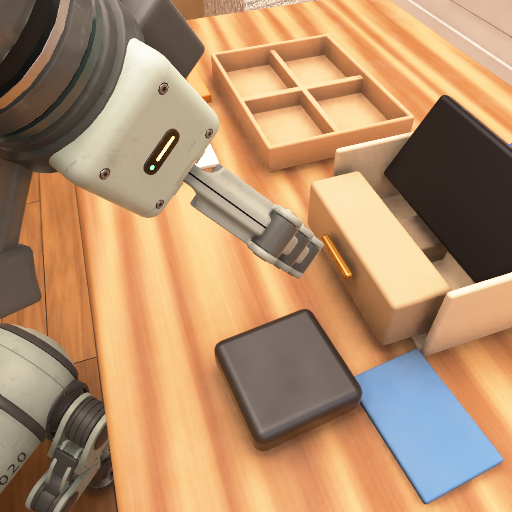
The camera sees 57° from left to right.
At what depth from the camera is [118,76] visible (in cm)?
15.0

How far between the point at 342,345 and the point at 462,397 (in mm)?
95

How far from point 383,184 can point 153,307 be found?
10.07 inches

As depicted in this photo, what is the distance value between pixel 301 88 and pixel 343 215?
10.92 inches

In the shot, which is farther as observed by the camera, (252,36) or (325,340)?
(252,36)

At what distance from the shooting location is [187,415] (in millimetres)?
346

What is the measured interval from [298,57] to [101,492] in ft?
3.376

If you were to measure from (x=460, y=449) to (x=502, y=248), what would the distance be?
0.148m

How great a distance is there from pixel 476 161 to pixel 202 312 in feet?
0.843

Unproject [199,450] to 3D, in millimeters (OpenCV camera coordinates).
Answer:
(-39, 135, 329)

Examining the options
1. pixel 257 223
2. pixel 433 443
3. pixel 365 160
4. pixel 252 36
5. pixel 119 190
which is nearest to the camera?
pixel 119 190

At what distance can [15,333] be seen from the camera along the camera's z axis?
92.6cm

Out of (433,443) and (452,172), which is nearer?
(433,443)

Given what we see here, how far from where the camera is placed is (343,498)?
307 millimetres

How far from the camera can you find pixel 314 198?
0.426m

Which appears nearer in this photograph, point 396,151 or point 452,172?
point 452,172

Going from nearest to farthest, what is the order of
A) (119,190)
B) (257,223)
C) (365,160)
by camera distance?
(119,190) < (257,223) < (365,160)

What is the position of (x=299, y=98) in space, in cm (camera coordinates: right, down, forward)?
(5.6, -20.4, 61.1)

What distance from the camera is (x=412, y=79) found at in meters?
0.671

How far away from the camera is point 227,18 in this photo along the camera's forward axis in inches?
32.42

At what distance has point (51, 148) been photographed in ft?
0.504

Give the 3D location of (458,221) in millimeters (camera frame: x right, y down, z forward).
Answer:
(166, -28, 387)

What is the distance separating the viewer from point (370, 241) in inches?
14.76
